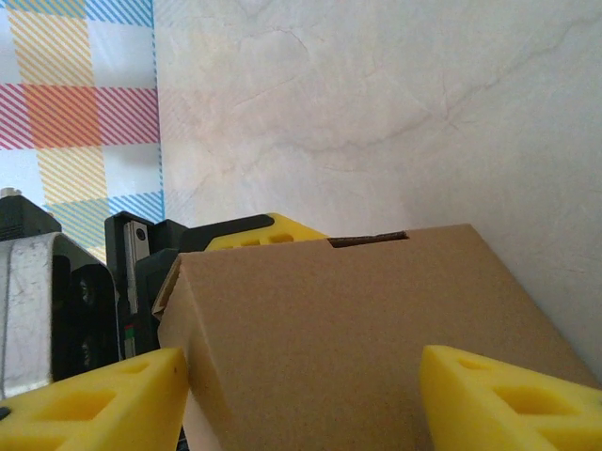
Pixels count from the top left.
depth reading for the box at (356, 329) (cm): 10.4
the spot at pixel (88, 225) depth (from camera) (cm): 61.2
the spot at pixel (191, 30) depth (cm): 40.1
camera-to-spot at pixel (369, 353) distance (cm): 10.1
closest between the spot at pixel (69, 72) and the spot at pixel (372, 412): spot at pixel (372, 412)
